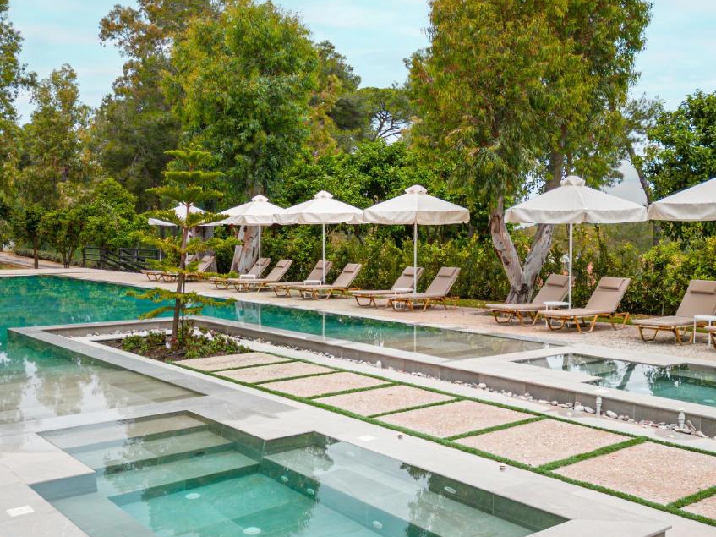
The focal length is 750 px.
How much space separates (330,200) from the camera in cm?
1793

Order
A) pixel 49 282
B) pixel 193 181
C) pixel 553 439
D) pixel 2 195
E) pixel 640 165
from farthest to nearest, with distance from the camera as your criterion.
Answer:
pixel 2 195 > pixel 49 282 > pixel 640 165 > pixel 193 181 > pixel 553 439

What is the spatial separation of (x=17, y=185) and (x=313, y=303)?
2387 cm

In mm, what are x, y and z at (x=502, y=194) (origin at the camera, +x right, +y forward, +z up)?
(2812, 14692, 1430)

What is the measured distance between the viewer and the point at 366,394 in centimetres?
757

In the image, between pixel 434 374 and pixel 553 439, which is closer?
pixel 553 439

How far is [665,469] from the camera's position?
529cm

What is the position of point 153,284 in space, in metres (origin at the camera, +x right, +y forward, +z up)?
(-6.07, 22.29, -0.48)

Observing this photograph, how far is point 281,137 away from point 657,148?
11647mm

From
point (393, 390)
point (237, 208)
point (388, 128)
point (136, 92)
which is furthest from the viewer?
point (388, 128)

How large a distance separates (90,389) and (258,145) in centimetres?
1581

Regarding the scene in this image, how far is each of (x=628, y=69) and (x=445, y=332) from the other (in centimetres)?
776

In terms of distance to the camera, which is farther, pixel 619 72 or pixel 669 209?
pixel 619 72

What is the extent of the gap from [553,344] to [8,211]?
28.3m

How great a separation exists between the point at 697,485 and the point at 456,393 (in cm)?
299

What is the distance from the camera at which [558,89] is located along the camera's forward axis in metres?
14.4

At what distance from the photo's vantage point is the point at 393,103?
146 feet

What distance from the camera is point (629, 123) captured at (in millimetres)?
30705

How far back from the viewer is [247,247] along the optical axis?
78.1 ft

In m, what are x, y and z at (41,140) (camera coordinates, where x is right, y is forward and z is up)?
(-14.61, 34.71, 5.89)

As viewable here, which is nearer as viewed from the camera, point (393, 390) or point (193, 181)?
point (393, 390)

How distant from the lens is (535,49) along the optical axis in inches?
550

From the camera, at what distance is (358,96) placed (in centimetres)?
4305
